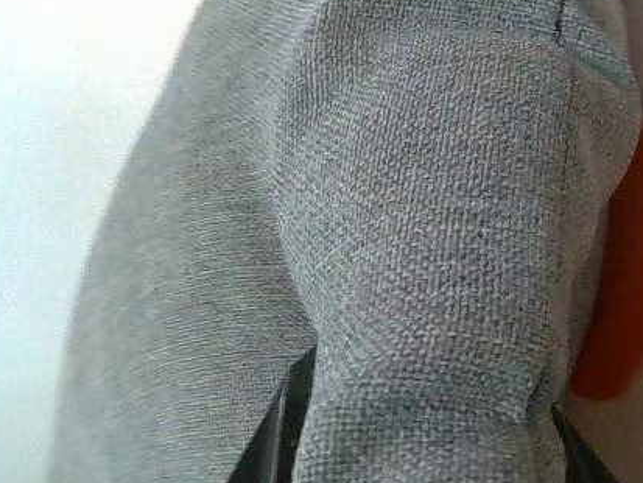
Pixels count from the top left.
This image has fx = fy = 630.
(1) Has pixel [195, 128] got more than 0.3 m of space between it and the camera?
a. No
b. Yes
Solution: a
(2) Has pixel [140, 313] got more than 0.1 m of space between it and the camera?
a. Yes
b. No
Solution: a
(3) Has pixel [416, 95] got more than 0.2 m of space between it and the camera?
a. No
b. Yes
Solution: a
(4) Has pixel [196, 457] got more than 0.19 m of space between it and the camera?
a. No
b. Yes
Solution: a
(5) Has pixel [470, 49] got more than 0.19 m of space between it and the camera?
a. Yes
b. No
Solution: b
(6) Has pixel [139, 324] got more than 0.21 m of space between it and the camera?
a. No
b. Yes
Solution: a
